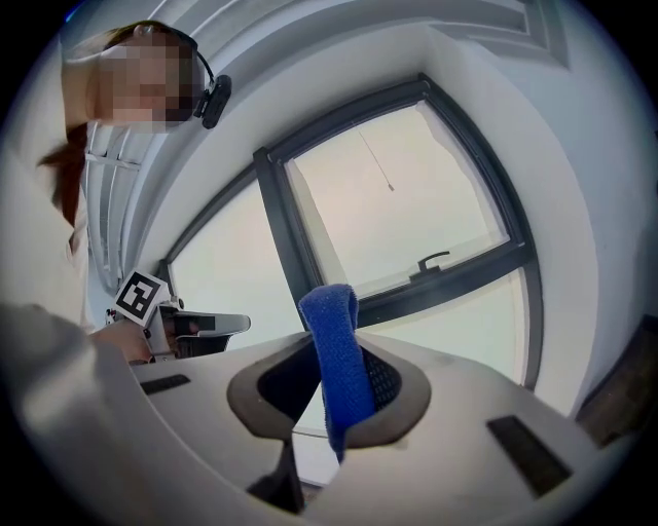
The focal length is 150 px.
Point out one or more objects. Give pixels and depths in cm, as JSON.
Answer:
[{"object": "cloth", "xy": [333, 328], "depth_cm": 7.9}]

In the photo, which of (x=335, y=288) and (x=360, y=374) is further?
(x=335, y=288)

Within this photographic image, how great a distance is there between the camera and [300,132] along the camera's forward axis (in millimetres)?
598

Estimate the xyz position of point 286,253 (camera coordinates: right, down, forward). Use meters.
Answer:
(-0.180, -0.023, 0.606)

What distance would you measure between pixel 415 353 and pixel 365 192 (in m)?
0.637

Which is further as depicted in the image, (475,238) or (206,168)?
(206,168)

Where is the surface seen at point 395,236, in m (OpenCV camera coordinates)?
(0.250, -0.086, 0.576)

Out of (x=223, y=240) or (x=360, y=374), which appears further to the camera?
(x=223, y=240)

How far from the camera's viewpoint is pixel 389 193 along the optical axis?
574 millimetres

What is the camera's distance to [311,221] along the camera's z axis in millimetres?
688

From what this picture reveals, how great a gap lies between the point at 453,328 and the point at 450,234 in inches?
14.63

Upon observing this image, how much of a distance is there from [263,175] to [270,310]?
681 millimetres

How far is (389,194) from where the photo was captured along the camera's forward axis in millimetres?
574

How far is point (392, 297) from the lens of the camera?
0.517 m

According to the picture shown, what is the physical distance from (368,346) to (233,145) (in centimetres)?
91.1

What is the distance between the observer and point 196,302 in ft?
3.512

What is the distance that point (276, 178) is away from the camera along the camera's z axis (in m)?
0.649

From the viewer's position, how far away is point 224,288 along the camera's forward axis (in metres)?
0.903
